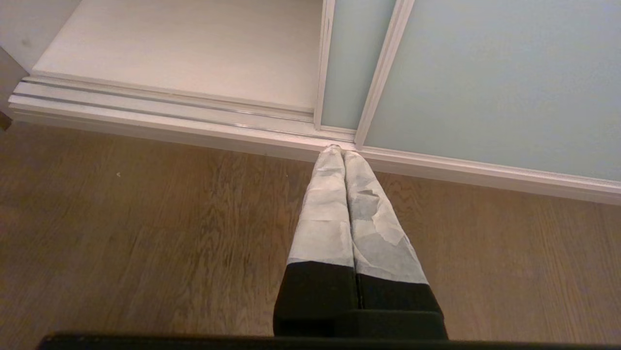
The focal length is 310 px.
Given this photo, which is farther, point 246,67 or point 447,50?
point 246,67

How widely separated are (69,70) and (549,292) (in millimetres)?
1261

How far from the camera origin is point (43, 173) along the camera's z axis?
0.733 metres

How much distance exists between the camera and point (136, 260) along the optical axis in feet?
2.174

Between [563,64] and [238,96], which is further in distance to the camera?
[238,96]

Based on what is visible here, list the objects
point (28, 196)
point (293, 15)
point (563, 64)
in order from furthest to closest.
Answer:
1. point (293, 15)
2. point (28, 196)
3. point (563, 64)

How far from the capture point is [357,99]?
0.638m

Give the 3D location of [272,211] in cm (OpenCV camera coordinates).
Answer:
(-8.9, 8.3, 72.8)

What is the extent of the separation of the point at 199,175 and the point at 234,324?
34.8cm

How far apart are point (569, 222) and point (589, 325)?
0.767 feet

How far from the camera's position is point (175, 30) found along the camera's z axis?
851 millimetres

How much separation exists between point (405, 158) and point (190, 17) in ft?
2.317

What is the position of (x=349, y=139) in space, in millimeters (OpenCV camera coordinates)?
(91, -87, 740)

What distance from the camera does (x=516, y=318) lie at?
0.665 m

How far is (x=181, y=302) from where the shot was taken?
0.633 metres

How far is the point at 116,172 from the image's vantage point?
2.452 ft

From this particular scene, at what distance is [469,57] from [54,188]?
899 mm

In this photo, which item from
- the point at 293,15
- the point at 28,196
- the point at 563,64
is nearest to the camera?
the point at 563,64

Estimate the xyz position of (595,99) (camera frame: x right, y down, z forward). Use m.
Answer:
(0.480, -0.129, 0.520)

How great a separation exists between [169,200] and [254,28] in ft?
1.703

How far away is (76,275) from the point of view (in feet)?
2.108

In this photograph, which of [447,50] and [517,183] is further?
[517,183]

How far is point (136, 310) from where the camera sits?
62.2 cm
